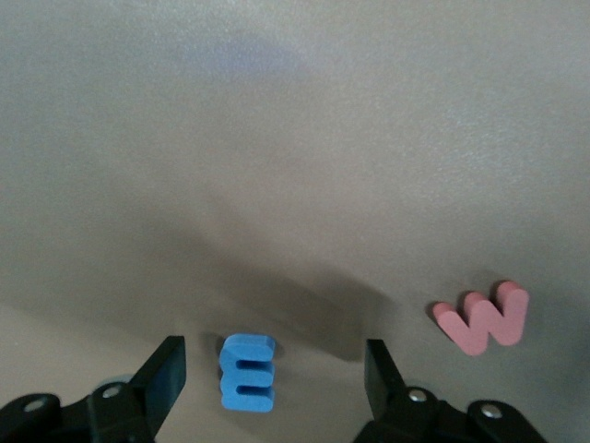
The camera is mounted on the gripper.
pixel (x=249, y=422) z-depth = 17.2 centimetres
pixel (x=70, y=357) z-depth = 16.7 centimetres
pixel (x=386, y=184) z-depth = 13.6 centimetres
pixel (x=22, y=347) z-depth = 16.7 centimetres
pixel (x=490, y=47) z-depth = 12.0 centimetres
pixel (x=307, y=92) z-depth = 12.8 centimetres
